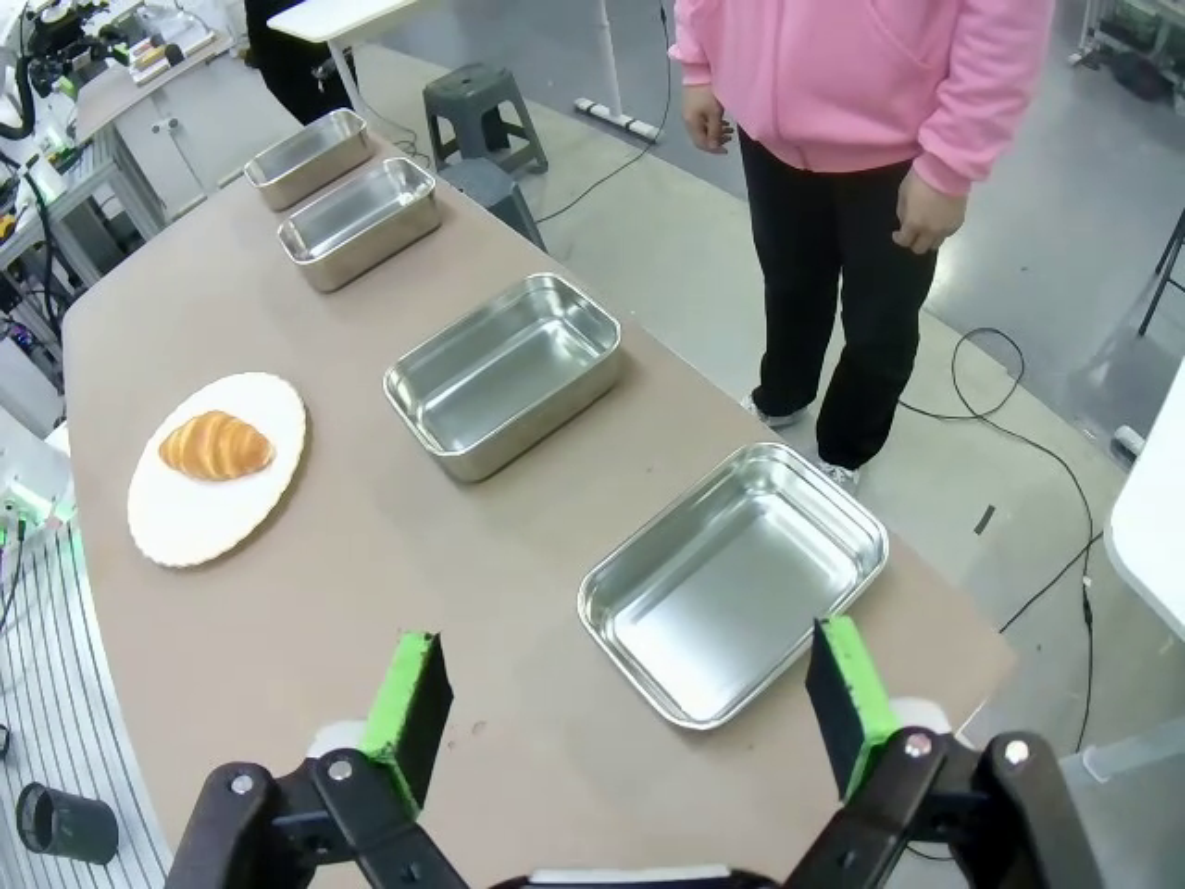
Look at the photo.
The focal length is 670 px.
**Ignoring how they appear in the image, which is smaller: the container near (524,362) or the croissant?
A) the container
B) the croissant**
B

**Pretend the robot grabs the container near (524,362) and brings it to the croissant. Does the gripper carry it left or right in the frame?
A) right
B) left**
B

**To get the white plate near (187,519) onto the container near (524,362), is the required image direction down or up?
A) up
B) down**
A

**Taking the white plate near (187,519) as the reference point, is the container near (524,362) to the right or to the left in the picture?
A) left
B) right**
B

